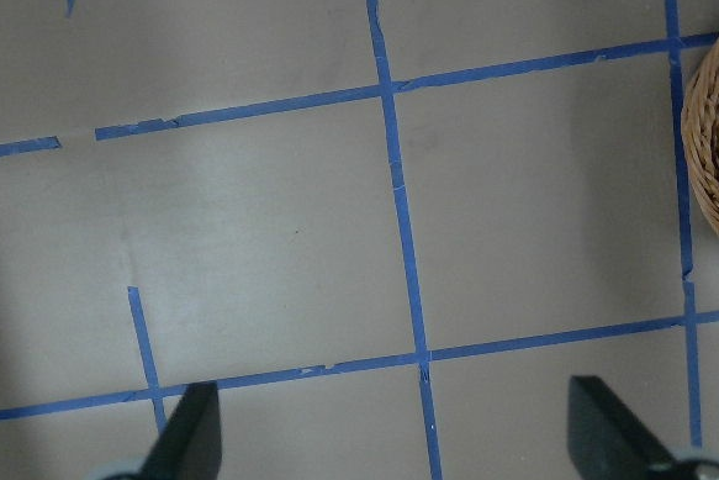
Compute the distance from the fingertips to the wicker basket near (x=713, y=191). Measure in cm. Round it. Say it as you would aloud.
Thirty-six centimetres.
